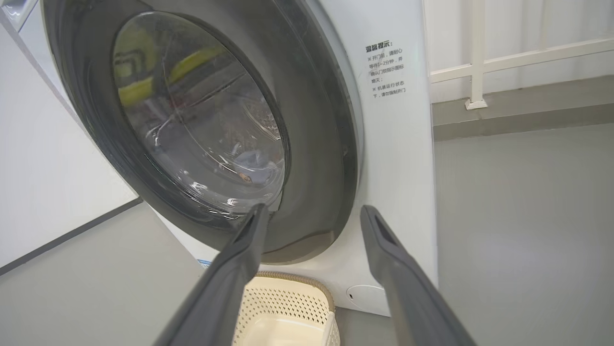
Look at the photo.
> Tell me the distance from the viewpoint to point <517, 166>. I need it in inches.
26.6 in
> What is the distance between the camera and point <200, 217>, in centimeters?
40.3 cm
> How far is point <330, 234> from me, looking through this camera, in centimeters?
25.6 cm
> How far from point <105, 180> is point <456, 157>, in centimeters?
176.1 cm
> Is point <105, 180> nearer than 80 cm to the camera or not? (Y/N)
N
